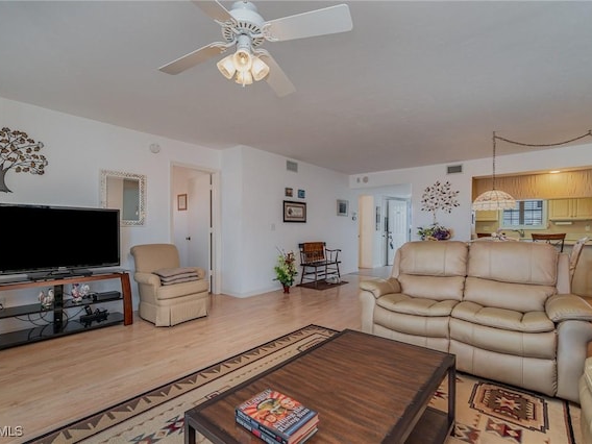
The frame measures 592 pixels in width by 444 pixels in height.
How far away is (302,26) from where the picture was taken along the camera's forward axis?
152 cm

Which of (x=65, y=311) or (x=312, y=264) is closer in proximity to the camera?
(x=65, y=311)

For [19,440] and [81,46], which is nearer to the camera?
[19,440]

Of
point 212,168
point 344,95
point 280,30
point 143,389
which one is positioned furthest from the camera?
point 212,168

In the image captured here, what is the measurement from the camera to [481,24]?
1994 millimetres

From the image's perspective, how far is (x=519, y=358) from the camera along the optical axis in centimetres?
217

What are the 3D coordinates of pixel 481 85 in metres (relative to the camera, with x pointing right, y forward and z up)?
(1.75, 2.86, 1.30)

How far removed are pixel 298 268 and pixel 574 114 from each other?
463 cm

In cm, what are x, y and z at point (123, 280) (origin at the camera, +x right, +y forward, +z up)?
(-207, 342, -70)

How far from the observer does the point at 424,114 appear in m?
3.57

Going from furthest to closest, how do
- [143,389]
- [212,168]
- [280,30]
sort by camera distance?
[212,168], [143,389], [280,30]

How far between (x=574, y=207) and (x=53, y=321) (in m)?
8.83

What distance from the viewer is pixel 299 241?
6.06 metres

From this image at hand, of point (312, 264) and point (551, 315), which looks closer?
point (551, 315)

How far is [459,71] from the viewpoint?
2.60m

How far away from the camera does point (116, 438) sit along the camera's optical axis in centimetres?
159

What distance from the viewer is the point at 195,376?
2.27 metres

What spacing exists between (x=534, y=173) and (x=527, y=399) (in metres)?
5.10

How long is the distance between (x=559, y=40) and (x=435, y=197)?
14.2 ft

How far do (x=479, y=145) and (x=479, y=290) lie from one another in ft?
10.3

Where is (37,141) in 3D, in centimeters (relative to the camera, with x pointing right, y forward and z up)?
(-295, 321, 92)

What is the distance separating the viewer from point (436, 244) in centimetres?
321

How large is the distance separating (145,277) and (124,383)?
4.92 feet
